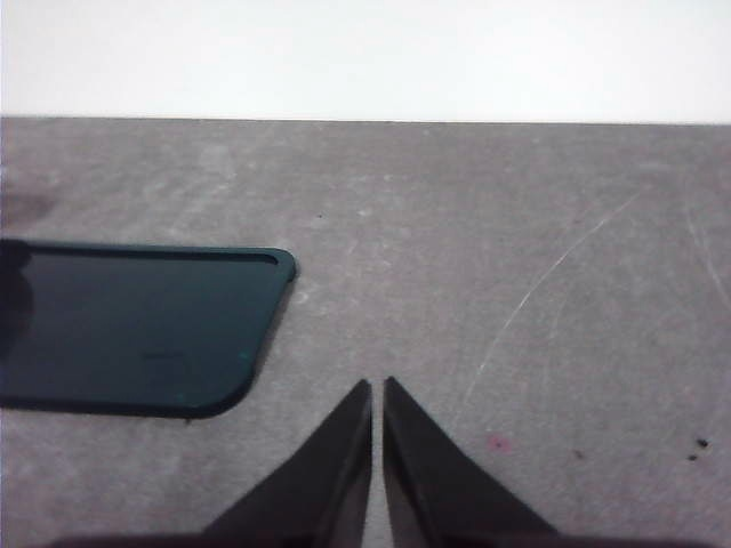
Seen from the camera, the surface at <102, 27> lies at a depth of 65.8 cm.
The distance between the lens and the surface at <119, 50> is 67.1 cm.
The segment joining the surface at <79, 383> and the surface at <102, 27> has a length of 55.7 cm.
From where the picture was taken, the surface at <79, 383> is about 28.7 cm away.
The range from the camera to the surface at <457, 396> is 27.7 cm.
